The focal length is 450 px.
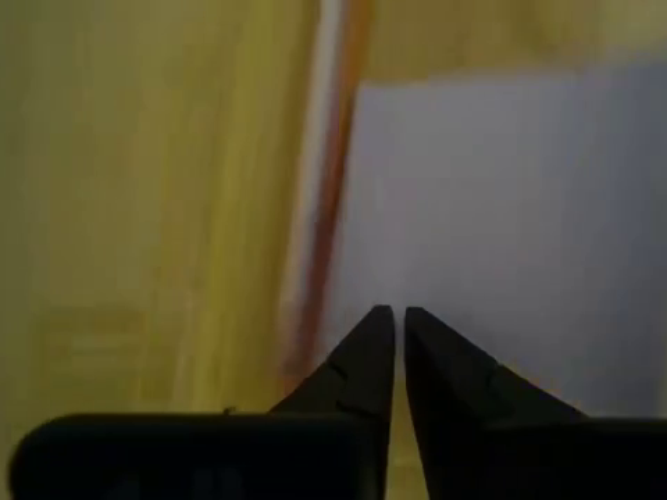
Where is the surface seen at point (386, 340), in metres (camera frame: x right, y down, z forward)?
(0.010, 0.017, 0.085)

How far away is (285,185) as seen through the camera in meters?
0.126

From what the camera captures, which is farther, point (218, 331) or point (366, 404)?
point (218, 331)

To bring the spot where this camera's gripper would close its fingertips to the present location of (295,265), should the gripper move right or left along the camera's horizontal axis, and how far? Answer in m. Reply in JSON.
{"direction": "left", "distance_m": 0.028}

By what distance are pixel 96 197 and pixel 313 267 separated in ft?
0.190

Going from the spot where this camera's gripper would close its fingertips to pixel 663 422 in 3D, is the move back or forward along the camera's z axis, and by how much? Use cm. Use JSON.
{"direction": "back", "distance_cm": 7.5}

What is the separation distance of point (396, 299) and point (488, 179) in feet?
0.155

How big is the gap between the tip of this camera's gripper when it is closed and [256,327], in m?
0.042

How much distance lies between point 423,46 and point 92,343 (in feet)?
0.401

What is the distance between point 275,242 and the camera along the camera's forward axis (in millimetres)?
125

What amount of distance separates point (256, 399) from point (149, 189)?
0.206 feet

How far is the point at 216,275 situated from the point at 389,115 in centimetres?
6.7

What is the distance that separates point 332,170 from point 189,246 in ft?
0.145

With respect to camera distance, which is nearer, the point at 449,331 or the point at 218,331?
the point at 449,331

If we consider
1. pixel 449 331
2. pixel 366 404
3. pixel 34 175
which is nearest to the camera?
pixel 366 404

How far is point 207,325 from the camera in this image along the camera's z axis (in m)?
0.122

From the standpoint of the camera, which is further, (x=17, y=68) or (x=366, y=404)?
(x=17, y=68)

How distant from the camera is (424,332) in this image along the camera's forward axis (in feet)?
0.289

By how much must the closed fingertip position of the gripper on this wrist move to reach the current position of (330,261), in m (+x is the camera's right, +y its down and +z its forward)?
(-0.019, -0.017, 0.020)

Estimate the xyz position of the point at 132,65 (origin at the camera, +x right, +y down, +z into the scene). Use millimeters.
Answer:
(-52, -48, 120)

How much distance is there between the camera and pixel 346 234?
0.130 metres

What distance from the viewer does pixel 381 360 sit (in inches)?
2.99

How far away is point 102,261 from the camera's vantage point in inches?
4.62

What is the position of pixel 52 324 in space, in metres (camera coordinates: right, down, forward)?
(-0.069, 0.018, 0.115)

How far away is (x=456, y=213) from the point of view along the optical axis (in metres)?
0.135

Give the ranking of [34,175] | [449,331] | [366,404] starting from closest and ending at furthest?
1. [366,404]
2. [449,331]
3. [34,175]

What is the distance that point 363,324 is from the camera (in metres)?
0.093
